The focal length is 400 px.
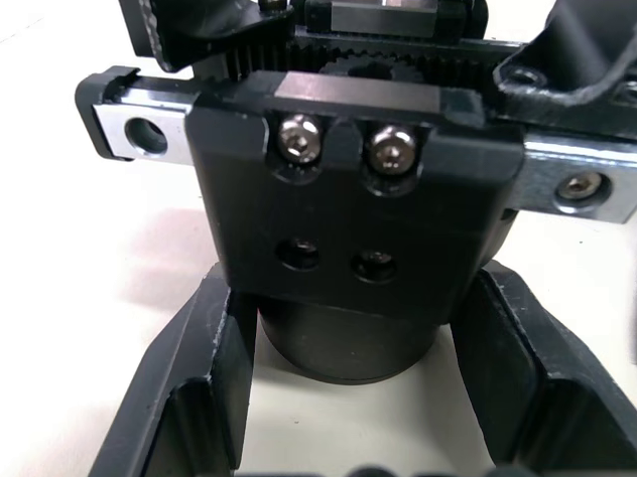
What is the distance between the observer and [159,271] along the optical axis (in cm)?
10.9

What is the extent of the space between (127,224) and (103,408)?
56mm

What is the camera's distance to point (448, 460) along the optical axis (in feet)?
0.255

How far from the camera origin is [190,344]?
6.2 cm

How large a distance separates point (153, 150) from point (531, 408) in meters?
0.070

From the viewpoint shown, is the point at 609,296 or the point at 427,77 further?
the point at 609,296

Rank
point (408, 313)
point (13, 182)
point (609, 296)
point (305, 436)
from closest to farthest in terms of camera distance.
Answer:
point (408, 313) → point (305, 436) → point (609, 296) → point (13, 182)

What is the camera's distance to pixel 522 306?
65mm

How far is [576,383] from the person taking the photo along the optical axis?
55mm

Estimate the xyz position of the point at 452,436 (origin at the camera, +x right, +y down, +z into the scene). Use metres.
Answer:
(0.027, 0.041, 0.081)

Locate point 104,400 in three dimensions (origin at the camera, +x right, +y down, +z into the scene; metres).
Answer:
(-0.046, 0.035, 0.085)

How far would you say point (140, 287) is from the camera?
10.5cm

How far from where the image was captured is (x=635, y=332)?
0.097m

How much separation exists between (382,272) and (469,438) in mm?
49

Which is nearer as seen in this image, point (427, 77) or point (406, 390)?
point (427, 77)

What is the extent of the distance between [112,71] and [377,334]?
62mm

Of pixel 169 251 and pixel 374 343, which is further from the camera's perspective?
pixel 169 251

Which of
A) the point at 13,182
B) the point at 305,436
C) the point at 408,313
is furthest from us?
the point at 13,182

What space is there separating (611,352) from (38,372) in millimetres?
134

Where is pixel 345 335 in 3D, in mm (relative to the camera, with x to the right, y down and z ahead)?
(5, 17, 72)

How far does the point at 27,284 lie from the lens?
0.106m

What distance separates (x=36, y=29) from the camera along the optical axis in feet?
0.776
